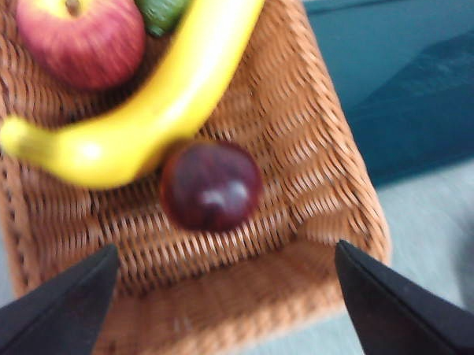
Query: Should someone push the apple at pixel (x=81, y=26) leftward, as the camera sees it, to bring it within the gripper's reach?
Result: no
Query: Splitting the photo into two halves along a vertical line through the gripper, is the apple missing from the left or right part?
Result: right
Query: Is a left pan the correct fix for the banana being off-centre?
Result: yes
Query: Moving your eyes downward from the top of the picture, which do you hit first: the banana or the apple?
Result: the apple
